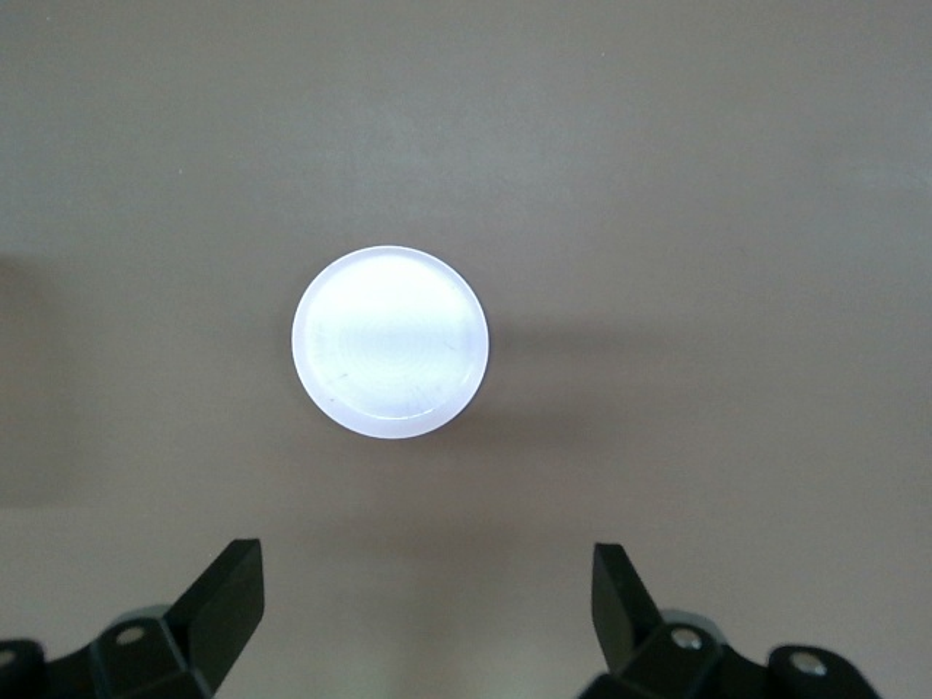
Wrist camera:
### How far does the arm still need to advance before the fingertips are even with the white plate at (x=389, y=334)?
approx. 38.3 cm

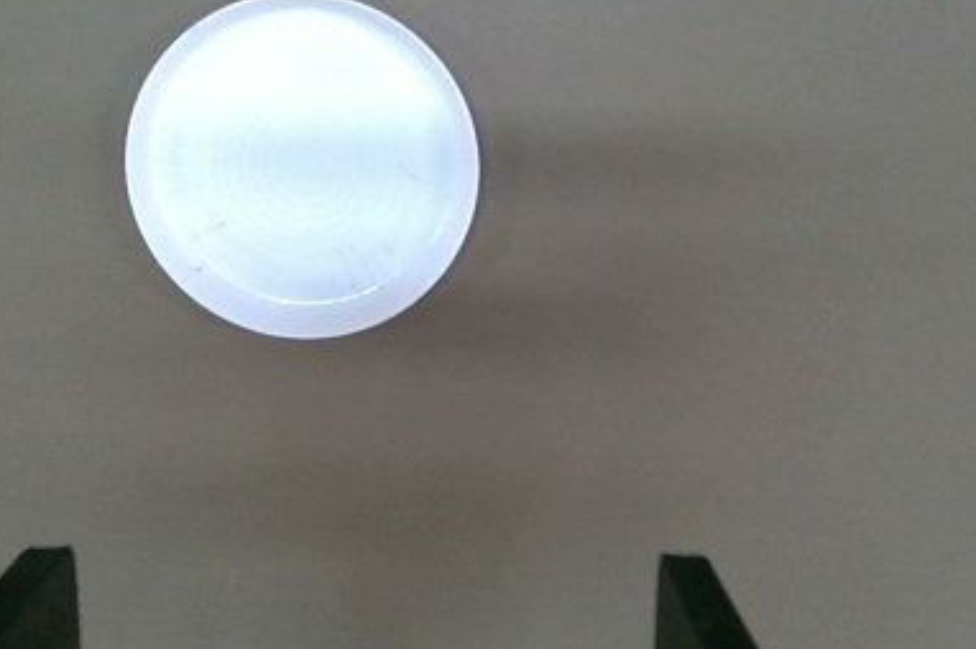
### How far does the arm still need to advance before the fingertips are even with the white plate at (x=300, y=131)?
approx. 37.0 cm

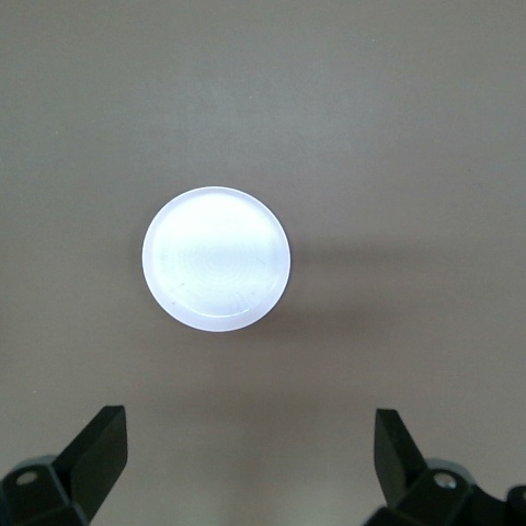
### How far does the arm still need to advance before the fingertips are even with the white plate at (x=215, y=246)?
approx. 38.2 cm

